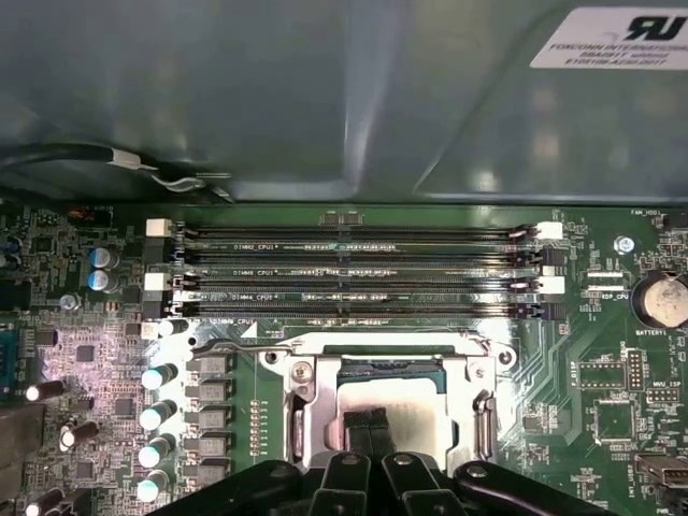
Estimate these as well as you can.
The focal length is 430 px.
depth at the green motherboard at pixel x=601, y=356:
0.174 m
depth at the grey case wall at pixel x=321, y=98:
0.095 m
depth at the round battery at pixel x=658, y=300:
0.170 m
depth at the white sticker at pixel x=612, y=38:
0.068 m
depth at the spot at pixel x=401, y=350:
0.171 m
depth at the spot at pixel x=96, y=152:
0.125 m
